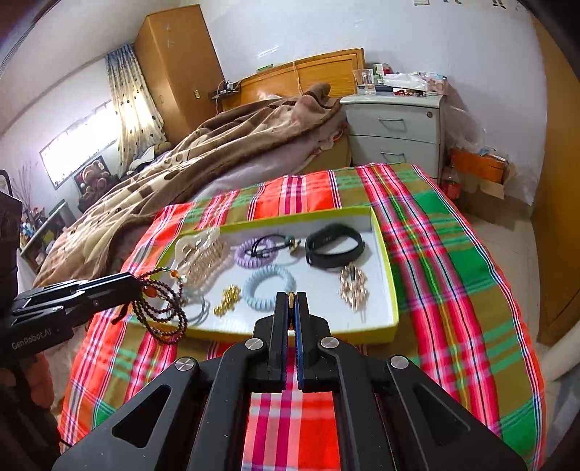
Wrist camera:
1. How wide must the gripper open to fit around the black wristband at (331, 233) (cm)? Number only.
6.7
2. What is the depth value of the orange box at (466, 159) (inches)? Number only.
27.7
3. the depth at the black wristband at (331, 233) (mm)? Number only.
253
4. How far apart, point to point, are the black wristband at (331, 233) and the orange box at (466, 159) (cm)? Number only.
94.0
